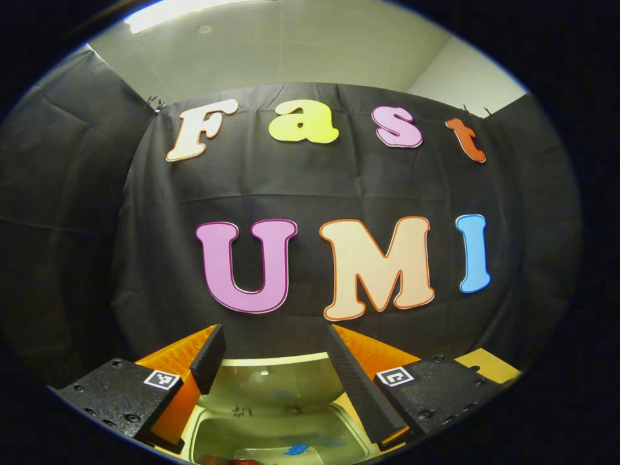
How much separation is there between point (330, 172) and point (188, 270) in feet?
1.709

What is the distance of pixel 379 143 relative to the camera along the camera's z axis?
23.45 inches

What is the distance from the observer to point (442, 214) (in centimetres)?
55.5

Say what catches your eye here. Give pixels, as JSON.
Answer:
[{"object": "lid", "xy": [272, 381]}]

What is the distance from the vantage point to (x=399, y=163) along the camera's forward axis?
58.4 centimetres

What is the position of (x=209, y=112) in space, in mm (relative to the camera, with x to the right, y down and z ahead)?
(-356, -532, 592)

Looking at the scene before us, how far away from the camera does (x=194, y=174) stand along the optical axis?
0.542 metres

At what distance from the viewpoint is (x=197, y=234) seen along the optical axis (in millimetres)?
517

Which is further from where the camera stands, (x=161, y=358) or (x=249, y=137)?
(x=249, y=137)

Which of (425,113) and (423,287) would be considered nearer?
(423,287)

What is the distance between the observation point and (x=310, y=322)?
50.4 cm

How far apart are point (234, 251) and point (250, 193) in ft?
0.610

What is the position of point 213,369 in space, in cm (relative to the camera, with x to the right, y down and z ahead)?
(-5.6, 10.0, 9.3)

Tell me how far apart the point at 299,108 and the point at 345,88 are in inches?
10.18

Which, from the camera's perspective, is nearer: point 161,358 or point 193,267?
point 161,358

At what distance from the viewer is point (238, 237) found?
0.521 metres

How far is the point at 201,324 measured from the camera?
19.73 inches

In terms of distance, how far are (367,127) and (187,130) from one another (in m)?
0.643
